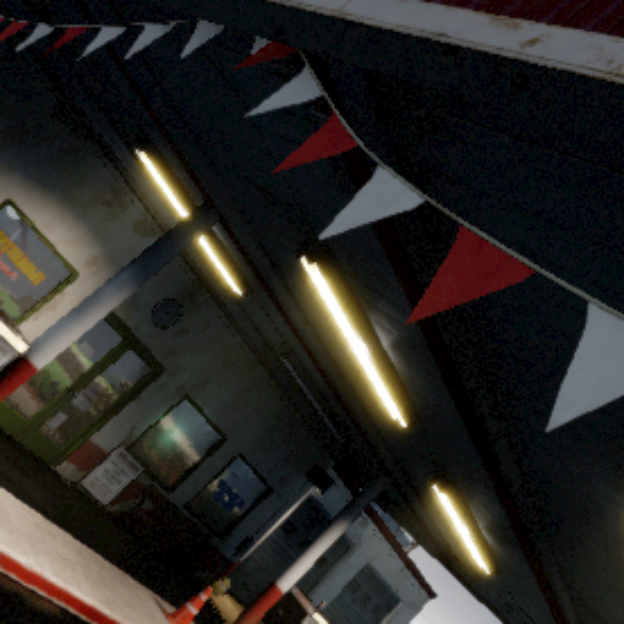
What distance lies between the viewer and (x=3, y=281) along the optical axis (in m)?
11.1

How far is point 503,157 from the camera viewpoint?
3.33 m

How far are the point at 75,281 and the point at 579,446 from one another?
881 cm

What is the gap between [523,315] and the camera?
4.39 m

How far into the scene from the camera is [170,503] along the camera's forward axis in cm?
1497

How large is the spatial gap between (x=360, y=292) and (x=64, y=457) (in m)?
8.42

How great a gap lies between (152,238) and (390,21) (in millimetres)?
9900

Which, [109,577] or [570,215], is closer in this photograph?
[570,215]

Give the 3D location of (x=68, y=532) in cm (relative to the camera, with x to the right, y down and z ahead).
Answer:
(-351, 317, 1095)

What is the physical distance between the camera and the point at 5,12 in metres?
9.24

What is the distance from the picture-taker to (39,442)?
1280 centimetres

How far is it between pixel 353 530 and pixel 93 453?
10.1 m

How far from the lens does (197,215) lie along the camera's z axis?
26.8 ft

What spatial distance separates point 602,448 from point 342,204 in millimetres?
2537

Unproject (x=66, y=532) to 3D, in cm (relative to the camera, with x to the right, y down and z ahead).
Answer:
(-351, 314, 1085)

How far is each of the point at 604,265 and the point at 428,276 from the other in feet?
5.21

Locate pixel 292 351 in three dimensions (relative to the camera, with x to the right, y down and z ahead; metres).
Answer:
(-0.30, 0.64, 12.40)

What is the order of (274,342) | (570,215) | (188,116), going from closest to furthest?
(570,215) → (188,116) → (274,342)

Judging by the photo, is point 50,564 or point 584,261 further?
point 50,564

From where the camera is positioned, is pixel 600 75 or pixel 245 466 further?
pixel 245 466

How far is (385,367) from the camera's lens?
7.82m

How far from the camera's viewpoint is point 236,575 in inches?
758

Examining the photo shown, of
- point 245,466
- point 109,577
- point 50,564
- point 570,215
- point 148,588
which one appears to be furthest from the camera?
point 245,466
